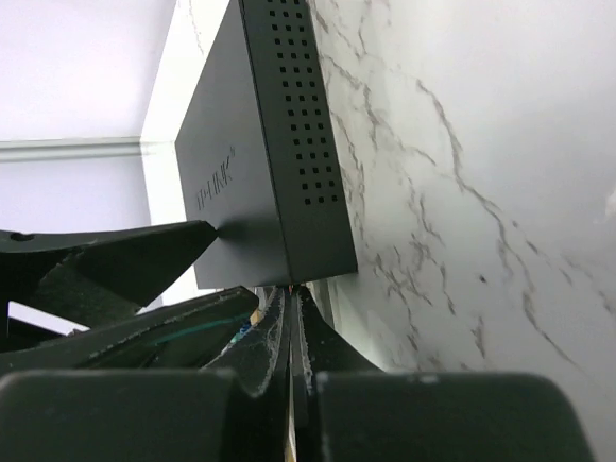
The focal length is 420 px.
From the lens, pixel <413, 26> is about 0.103 m away.
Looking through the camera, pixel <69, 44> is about 0.400 m away.
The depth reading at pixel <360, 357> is 0.084 m.
